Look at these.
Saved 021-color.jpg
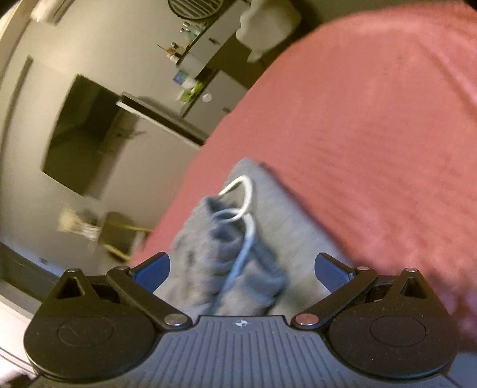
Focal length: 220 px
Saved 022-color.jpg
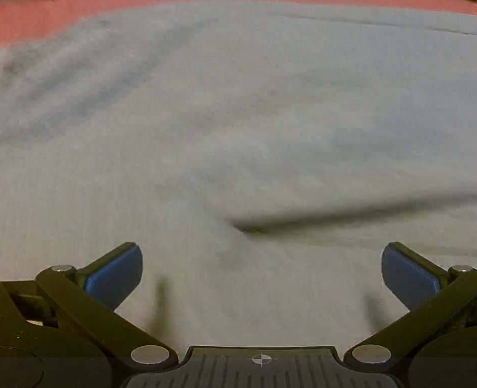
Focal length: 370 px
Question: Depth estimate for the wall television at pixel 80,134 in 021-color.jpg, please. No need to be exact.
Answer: 57 inches.

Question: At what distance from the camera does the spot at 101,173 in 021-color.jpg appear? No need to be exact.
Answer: 67 inches.

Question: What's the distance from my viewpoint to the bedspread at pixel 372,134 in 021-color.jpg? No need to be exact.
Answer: 8 inches.

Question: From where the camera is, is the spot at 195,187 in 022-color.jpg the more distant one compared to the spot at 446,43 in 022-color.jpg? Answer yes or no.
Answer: No.

